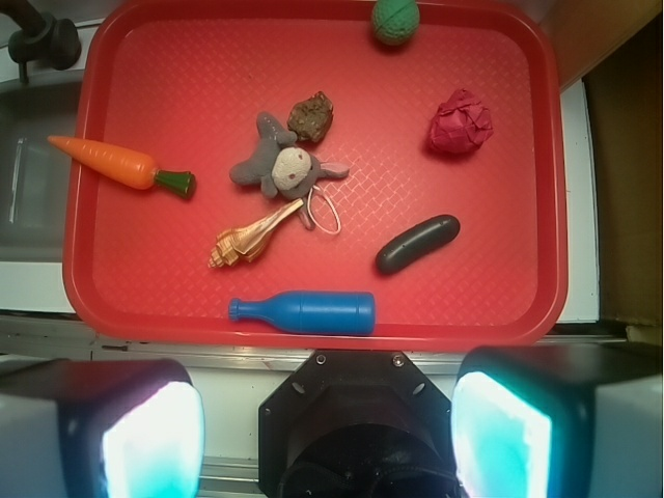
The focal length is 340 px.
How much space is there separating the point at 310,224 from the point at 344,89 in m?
0.119

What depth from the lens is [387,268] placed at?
0.262 meters

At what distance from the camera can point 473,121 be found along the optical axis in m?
0.247

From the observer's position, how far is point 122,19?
281 millimetres

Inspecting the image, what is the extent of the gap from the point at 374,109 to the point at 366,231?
103mm

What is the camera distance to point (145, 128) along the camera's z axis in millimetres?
284

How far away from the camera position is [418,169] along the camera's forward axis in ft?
0.916

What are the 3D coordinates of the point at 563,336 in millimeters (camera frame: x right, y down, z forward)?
(206, 69, 271)

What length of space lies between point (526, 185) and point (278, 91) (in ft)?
0.729

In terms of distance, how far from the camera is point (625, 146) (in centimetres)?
25.1

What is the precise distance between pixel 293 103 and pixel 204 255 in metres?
0.146

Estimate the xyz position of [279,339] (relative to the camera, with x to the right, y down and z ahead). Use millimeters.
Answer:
(-27, 64, 257)

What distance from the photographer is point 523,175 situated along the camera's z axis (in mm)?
278

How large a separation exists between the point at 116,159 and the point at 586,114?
40.2 cm

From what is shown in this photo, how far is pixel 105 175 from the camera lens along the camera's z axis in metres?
0.282

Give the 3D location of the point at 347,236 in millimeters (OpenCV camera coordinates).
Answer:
(25, -14, 275)

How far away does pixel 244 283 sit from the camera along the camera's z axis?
10.77 inches

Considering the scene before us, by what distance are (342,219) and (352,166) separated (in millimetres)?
44
